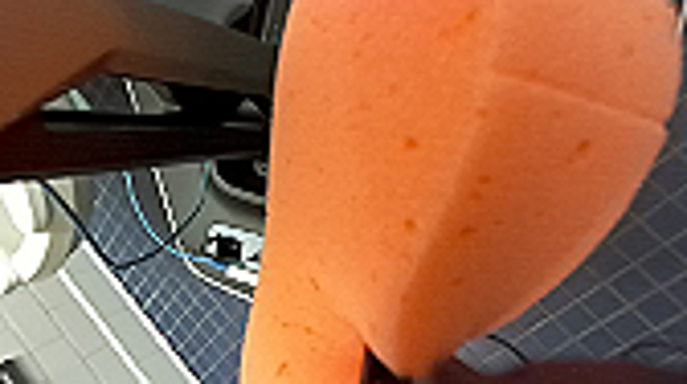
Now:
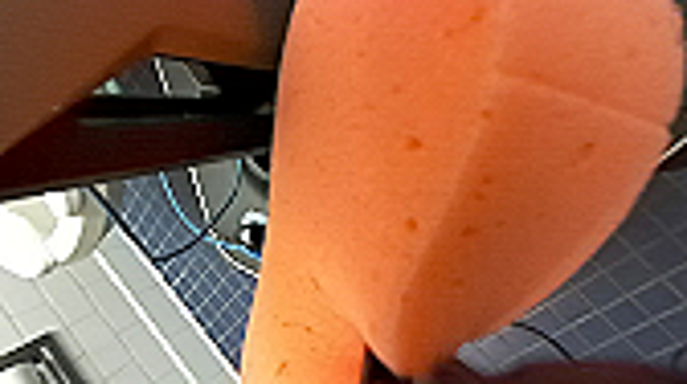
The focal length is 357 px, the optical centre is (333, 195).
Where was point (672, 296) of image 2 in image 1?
[614, 300]
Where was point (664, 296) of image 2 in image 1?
[607, 300]
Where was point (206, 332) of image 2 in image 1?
[177, 354]
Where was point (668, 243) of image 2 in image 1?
[607, 250]
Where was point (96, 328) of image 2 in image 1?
[60, 353]
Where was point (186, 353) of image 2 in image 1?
[155, 377]
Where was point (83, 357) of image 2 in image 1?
[46, 381]
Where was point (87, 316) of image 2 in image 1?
[52, 341]
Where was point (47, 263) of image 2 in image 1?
[10, 280]
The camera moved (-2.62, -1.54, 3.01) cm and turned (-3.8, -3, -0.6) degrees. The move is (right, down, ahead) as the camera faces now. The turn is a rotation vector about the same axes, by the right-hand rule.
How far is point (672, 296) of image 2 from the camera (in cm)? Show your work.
Same point in image 1: (614, 300)
Lens distortion: small
Without the rotation = (614, 300) rotated by (3.8, 3, 0.6) degrees = (639, 282)
Disparity in x = 639 − 672 = -33 px
Pixels from centre = 639 − 333 = 306 px
Depth = (focal length × move right − pixels from centre × move ahead) ÷ disparity = (357 × (-2.62) − 306 × 3.01) ÷ (-33) = (-935.34 − 921.06) ÷ (-33) = -1856.4 ÷ (-33) = 56.3 cm
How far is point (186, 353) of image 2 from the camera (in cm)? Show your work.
Same point in image 1: (155, 377)
Lens distortion: small
Without the rotation = (155, 377) rotated by (3.8, 3, 0.6) degrees = (181, 343)
Disparity in y = 343 − 353 = -10 px
Pixels from centre = 343 − 195 = 148 px
Depth = (focal length × move down − pixels from centre × move ahead) ÷ disparity = (357 × (-1.54) − 148 × 3.01) ÷ (-10) = (-549.78 − 445.48) ÷ (-10) = -995.26 ÷ (-10) = 99.5 cm
